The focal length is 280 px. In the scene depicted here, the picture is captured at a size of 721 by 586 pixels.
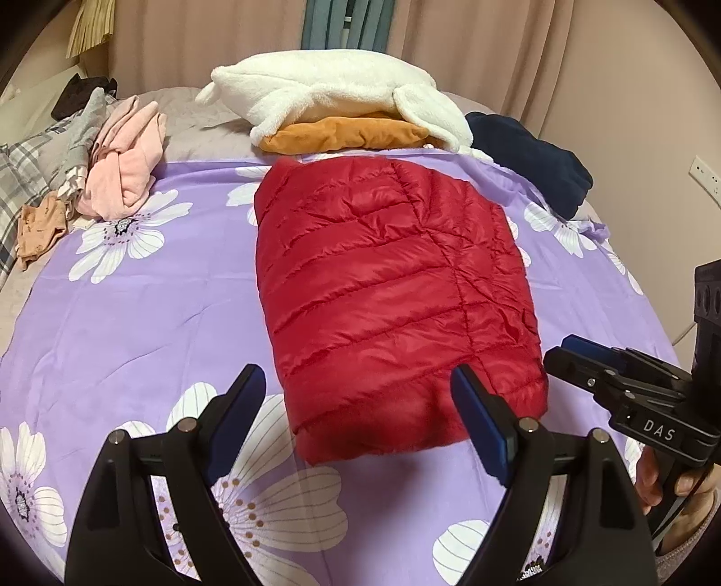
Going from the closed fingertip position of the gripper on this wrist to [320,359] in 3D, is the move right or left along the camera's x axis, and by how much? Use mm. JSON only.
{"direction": "left", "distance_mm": 23}

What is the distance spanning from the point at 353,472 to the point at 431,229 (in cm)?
19.8

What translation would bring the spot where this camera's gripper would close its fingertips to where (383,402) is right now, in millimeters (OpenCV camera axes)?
(12, 21, 5)

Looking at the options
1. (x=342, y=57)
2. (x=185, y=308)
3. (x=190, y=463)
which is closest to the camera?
(x=190, y=463)

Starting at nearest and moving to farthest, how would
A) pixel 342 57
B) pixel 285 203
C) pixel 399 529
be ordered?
pixel 399 529 < pixel 285 203 < pixel 342 57

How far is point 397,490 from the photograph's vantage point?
0.593 ft

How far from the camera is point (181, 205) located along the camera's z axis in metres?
0.390

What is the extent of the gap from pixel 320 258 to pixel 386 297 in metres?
0.055

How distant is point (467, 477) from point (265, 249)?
27.1 cm

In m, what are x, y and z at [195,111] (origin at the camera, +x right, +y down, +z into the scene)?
(-0.552, -0.614, 0.645)

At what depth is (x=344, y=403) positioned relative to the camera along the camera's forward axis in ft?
0.449

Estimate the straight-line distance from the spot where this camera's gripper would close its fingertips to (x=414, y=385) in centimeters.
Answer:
3.3

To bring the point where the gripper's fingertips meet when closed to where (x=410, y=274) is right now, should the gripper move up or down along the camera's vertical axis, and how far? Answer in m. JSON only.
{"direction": "up", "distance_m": 0.048}

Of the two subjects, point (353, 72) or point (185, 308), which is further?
point (353, 72)

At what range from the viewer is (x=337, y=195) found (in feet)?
0.675

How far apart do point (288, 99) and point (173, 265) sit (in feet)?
1.048

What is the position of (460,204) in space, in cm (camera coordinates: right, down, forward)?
(8.2, -7.4, 20.8)

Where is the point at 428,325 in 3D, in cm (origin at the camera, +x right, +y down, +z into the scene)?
(4.0, 1.8, 15.9)

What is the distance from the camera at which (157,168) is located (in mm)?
406

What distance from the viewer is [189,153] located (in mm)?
422

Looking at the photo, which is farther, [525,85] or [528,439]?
[525,85]

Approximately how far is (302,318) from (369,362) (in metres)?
0.054

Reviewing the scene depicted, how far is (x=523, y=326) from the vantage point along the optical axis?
0.174 meters

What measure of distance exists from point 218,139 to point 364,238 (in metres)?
0.471

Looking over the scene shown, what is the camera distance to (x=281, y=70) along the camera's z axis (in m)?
0.353

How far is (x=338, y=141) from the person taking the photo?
42.4 centimetres

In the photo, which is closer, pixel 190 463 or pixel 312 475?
pixel 190 463
